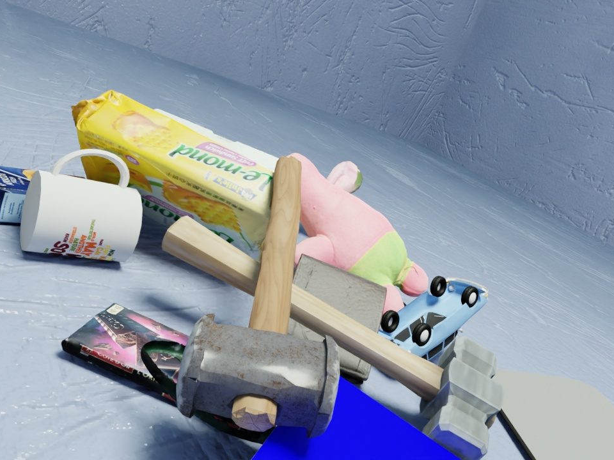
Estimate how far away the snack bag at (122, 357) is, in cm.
45.1
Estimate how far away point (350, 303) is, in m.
0.562
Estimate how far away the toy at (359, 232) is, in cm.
70.2
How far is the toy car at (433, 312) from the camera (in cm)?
63.1
